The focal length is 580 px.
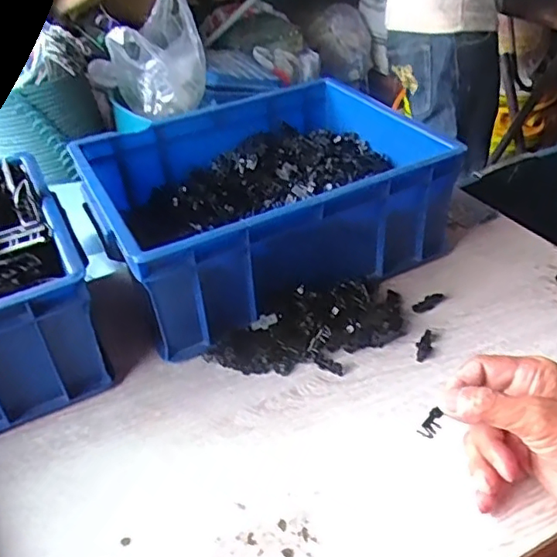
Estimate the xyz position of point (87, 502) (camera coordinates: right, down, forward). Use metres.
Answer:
(-0.140, 0.165, 0.427)

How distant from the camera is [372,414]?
1.569 feet

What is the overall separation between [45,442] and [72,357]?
0.233 feet

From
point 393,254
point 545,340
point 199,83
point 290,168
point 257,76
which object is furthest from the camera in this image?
point 257,76

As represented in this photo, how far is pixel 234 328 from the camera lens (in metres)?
0.54

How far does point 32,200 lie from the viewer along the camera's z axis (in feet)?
1.76

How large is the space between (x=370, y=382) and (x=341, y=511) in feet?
0.41

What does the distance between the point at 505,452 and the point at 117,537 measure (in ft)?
0.90

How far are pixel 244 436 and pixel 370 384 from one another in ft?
0.39

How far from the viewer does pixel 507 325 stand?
0.54 m

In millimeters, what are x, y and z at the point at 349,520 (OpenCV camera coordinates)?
(49, 168, 404)

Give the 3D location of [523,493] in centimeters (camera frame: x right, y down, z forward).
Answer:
(17.1, 15.0, 40.5)

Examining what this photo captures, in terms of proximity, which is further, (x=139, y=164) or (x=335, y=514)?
(x=139, y=164)

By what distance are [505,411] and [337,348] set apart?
0.19 metres

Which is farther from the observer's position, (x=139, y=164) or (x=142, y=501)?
(x=139, y=164)

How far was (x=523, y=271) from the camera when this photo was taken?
0.61 metres

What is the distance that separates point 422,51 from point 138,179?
3.027 ft

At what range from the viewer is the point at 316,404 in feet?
1.61

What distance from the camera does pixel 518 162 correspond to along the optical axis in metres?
0.91

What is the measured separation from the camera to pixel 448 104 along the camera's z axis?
133.1cm

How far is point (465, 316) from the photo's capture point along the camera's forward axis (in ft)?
1.83

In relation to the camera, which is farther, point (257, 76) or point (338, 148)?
point (257, 76)

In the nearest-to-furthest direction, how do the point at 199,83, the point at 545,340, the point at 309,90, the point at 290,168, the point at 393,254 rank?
the point at 545,340 → the point at 393,254 → the point at 290,168 → the point at 309,90 → the point at 199,83
